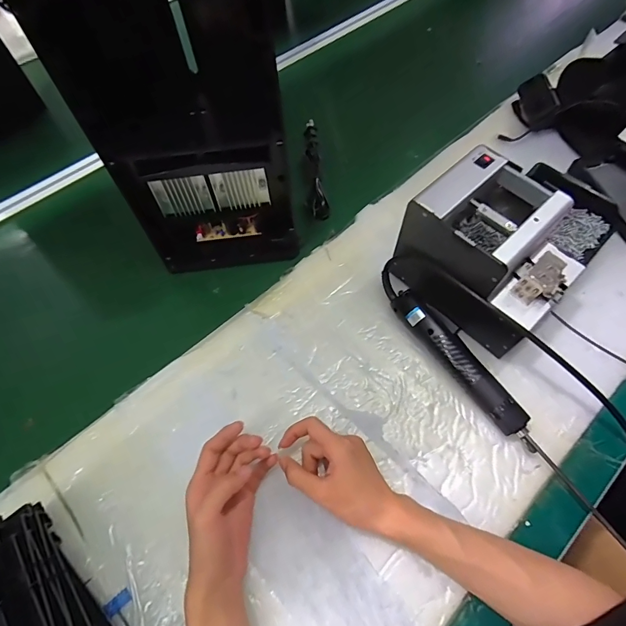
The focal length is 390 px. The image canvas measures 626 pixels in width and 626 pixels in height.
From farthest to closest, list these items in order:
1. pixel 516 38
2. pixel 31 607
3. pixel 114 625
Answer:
1. pixel 516 38
2. pixel 114 625
3. pixel 31 607

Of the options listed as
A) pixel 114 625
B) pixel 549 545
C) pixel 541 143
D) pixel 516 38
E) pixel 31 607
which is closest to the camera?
pixel 31 607

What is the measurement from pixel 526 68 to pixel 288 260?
3.557 feet

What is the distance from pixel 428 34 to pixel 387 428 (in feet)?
2.922

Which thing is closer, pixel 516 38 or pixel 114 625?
pixel 114 625

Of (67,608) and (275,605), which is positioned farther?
(275,605)

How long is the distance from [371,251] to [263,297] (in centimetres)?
16.5

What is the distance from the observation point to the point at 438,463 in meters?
0.426

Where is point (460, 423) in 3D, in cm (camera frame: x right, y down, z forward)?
(16.8, 12.5, 44.6)

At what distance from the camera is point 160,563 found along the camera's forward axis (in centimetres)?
38.7

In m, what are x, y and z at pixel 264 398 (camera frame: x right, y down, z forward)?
(-0.057, 0.100, 0.462)

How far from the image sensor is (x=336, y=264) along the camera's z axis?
1.807 feet

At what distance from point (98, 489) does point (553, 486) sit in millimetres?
484

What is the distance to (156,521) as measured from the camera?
406 millimetres

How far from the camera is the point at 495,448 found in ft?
1.419

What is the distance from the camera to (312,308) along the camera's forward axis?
51.6 centimetres

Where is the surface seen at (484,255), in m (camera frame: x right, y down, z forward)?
(0.171, -0.058, 0.390)

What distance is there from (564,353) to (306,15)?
1.167 meters

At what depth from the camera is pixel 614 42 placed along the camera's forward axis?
27.82 inches

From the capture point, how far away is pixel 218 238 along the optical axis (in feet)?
1.907

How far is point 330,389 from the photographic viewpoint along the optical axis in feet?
1.531

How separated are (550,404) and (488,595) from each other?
0.215 m

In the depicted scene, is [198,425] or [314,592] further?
[198,425]
